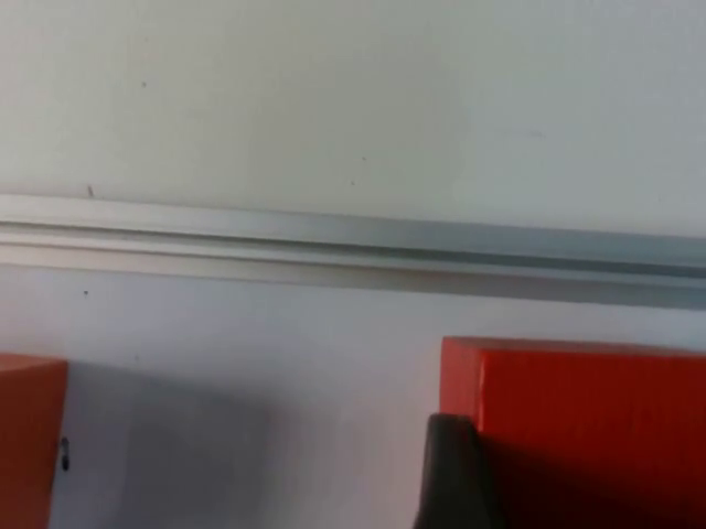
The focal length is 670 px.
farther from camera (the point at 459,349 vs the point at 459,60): The point at 459,60.
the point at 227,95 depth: 17.0cm.
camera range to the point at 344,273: 16.4cm.
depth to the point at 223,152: 16.9cm.
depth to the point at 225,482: 16.2cm.
